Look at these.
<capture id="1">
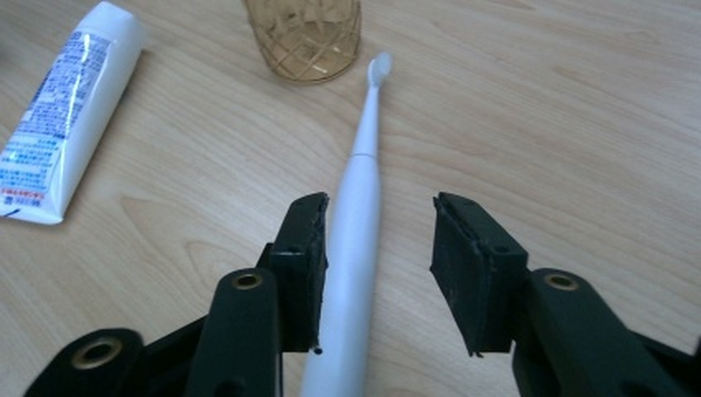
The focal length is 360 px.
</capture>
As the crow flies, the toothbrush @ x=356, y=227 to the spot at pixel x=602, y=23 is 23.8 cm.
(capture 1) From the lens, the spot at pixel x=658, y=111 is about 21.3 cm away.
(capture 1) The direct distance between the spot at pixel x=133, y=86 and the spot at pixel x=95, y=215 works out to 10.6 cm.
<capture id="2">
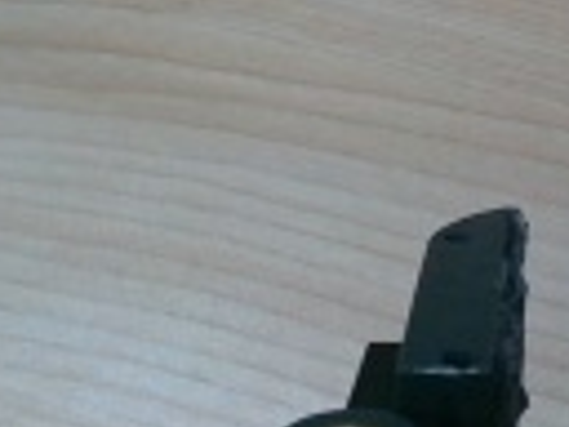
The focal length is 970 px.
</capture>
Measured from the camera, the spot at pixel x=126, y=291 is 18.5 cm away.
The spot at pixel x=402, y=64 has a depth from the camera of 20.1 cm.
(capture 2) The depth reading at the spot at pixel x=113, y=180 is 20.1 cm.
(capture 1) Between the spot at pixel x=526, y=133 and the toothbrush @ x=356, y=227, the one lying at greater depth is the spot at pixel x=526, y=133.
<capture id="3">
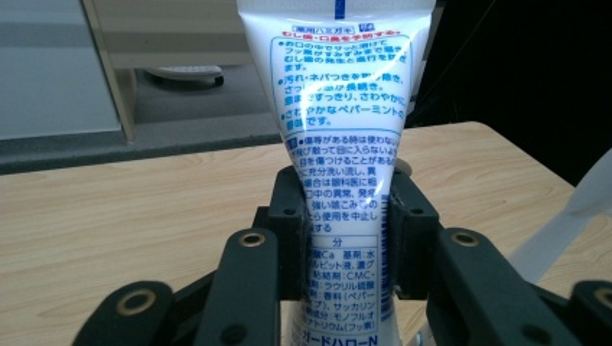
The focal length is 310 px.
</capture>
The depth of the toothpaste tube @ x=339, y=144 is 8.8 cm.
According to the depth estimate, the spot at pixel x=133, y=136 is 127.8 cm from the camera.
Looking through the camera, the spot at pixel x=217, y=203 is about 34.8 cm away.
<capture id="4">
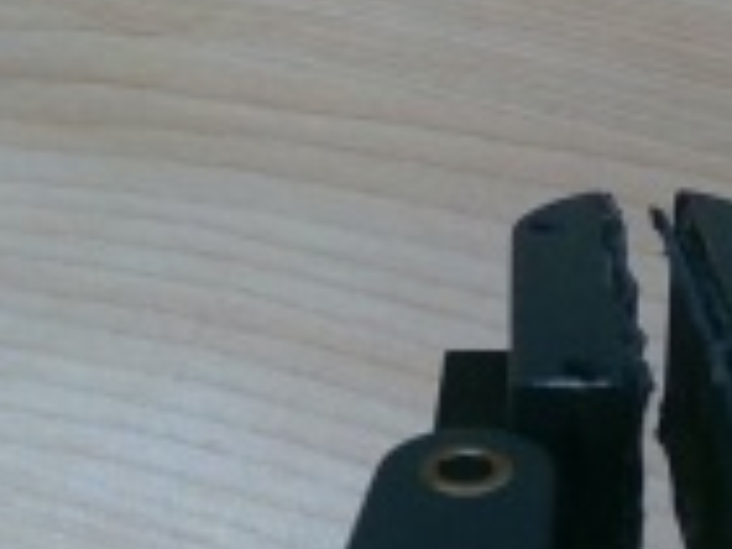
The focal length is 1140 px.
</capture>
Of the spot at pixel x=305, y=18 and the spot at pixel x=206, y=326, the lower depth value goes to the spot at pixel x=206, y=326.
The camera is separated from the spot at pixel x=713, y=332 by 8.5 cm.
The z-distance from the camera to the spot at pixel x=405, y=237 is 19.1 cm.
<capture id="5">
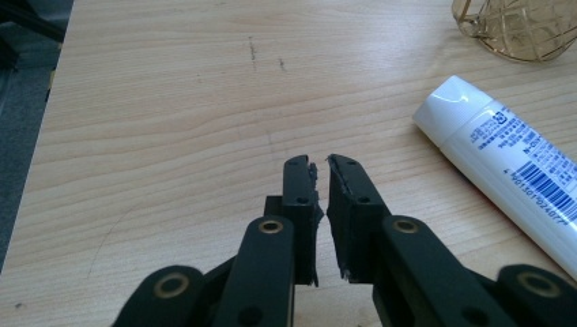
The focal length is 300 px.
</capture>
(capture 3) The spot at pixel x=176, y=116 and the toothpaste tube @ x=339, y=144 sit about 150.7 cm from each other.
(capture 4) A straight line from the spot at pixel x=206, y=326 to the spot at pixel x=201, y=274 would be 1.0 cm long.
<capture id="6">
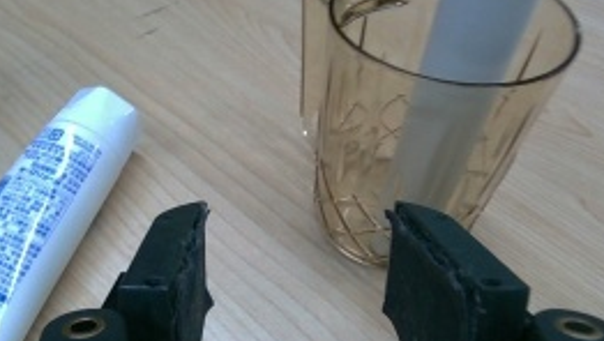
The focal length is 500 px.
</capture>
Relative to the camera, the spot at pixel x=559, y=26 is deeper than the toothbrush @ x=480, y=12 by 2.6 cm.
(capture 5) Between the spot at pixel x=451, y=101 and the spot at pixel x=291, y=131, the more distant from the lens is the spot at pixel x=291, y=131.
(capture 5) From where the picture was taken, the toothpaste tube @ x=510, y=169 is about 14.8 cm away.
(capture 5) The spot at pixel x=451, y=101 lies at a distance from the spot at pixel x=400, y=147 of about 4.1 cm.
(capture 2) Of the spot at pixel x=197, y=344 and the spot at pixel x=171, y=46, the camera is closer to the spot at pixel x=197, y=344.
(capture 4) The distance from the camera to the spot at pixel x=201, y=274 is 19.5 cm.
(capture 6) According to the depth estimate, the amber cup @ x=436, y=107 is 15.0 cm from the camera.
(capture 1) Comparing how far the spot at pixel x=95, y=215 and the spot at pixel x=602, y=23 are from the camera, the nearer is the spot at pixel x=95, y=215.
